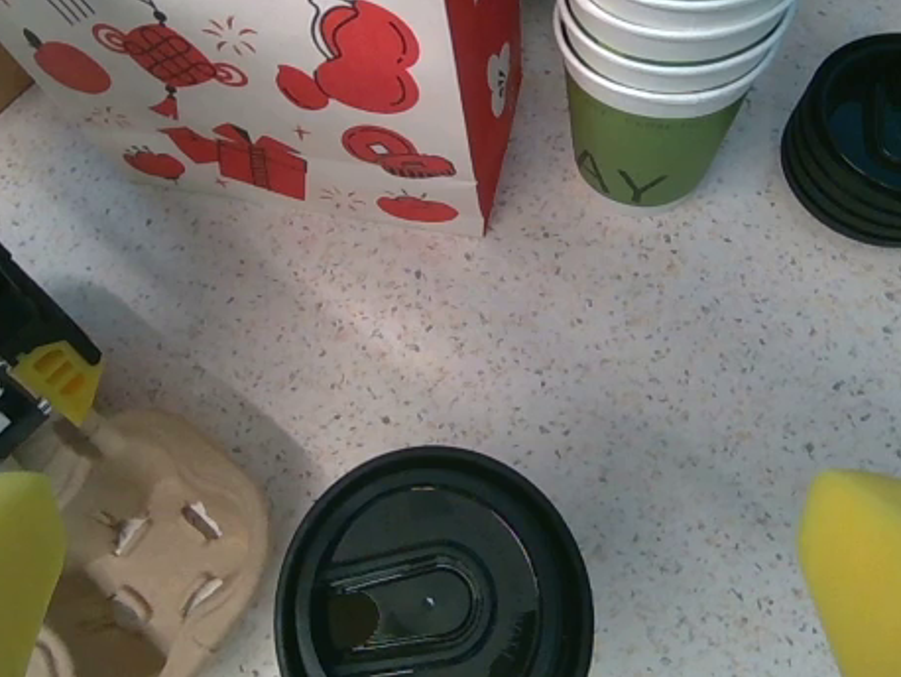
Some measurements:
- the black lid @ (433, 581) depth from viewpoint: 8.1 inches
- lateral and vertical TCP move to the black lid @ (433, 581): right: 0.1 inches; down: 4.2 inches
